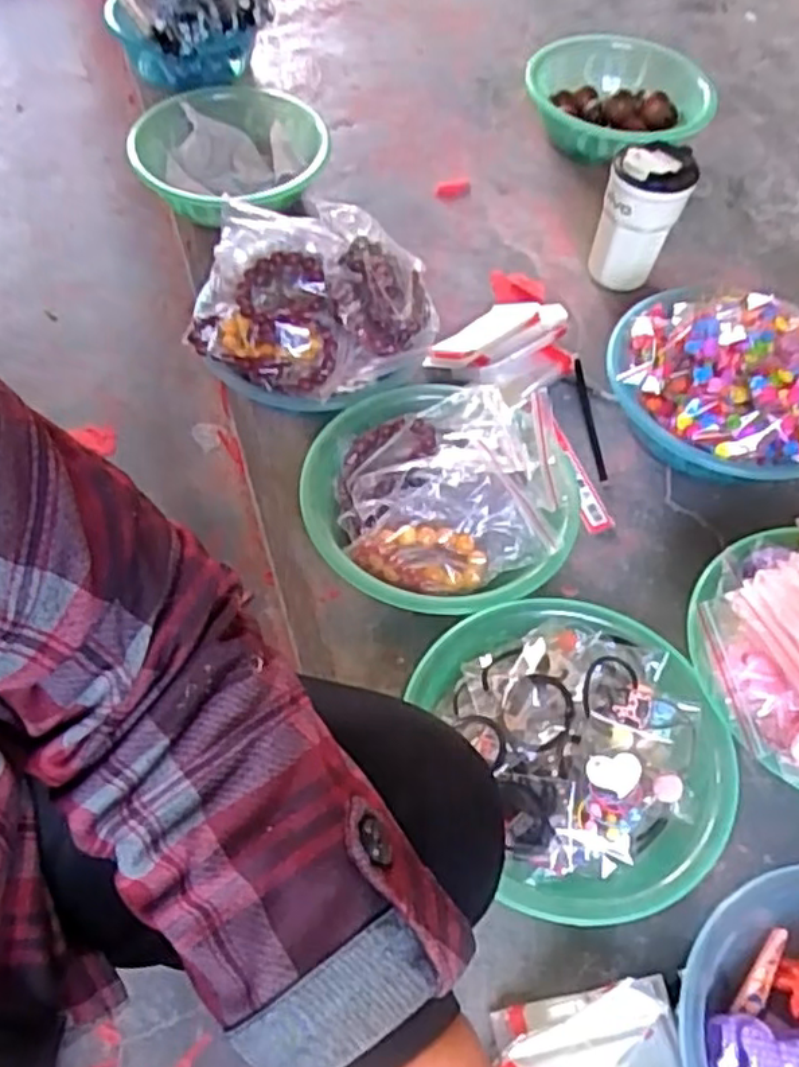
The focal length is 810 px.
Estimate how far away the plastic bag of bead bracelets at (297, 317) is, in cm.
78.2
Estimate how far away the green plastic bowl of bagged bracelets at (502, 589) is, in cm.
71.8
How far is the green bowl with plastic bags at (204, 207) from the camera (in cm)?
103.0
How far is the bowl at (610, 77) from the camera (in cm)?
102.4
